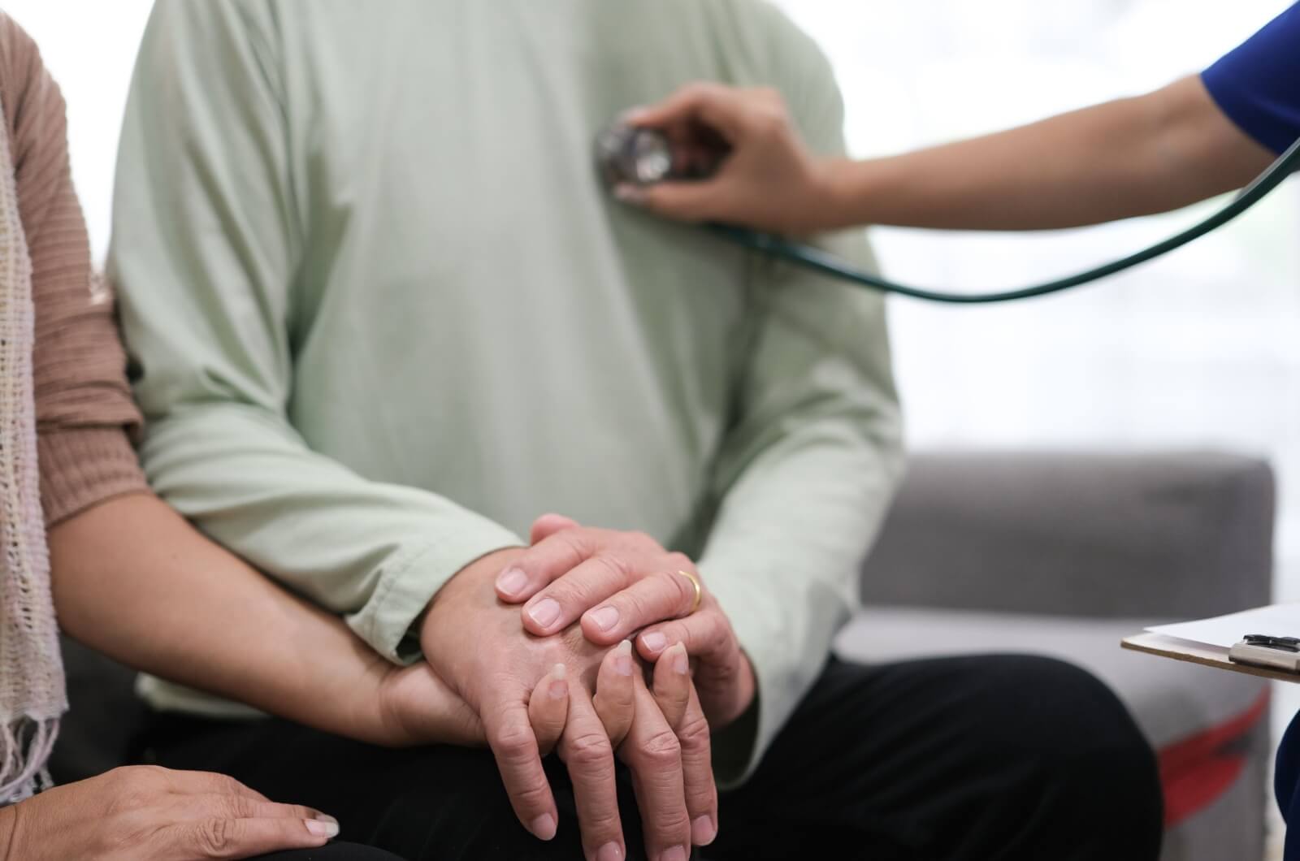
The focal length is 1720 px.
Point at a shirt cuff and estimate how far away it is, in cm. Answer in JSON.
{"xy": [422, 586], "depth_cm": 100.7}
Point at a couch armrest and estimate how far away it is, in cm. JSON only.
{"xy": [1078, 534], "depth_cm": 172.7}
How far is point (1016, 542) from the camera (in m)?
1.773
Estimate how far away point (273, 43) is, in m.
1.136
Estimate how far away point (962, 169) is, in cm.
121.8
